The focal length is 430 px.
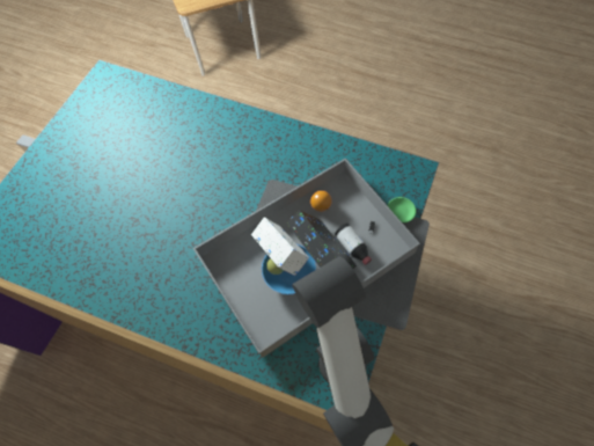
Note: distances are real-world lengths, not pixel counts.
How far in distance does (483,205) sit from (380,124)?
30.73 inches

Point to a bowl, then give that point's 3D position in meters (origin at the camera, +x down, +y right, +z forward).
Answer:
(402, 209), at (-0.049, 0.369, 1.501)

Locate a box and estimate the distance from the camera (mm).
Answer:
(317, 239), 1277 mm

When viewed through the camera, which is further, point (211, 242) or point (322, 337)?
point (211, 242)

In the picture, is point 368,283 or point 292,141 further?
point 292,141

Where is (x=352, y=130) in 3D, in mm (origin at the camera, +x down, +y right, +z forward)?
(-559, 338, 2633)

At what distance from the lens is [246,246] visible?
4.819 feet

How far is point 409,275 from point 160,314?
806mm

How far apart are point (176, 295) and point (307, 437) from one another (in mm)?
955

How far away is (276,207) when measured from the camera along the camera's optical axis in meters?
1.499

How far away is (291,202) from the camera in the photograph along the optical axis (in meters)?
1.530

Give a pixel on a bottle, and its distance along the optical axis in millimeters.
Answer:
[353, 243], 1387 millimeters

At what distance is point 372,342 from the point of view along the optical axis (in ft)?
4.268

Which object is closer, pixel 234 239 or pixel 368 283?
pixel 368 283

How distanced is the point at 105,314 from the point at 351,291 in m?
0.903

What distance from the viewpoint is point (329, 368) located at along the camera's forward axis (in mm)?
899

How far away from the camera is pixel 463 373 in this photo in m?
1.956

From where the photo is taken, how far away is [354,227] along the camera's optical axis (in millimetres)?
1479

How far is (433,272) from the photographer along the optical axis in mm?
2190

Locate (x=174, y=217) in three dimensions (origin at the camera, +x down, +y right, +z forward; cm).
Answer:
(-1.9, -42.6, 153.9)
